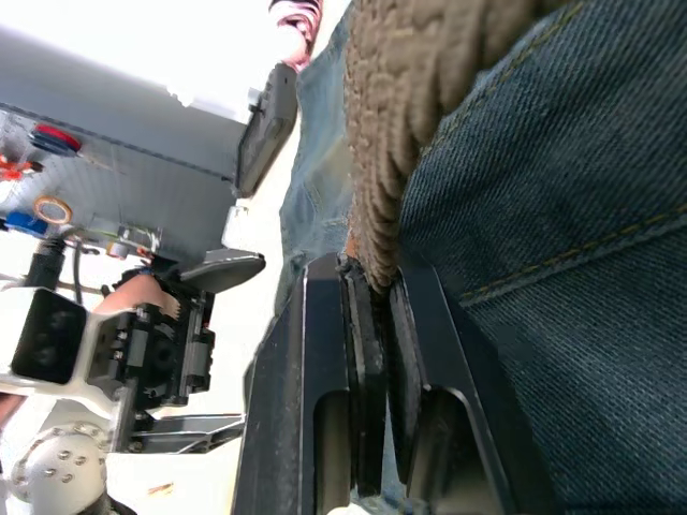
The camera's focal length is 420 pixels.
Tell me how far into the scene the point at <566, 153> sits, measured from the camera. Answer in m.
0.087 meters
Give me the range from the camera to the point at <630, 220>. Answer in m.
0.077 meters
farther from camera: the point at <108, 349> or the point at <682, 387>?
the point at <108, 349>
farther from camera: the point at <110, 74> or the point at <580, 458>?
the point at <110, 74>
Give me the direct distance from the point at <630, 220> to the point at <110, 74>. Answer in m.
1.010 meters
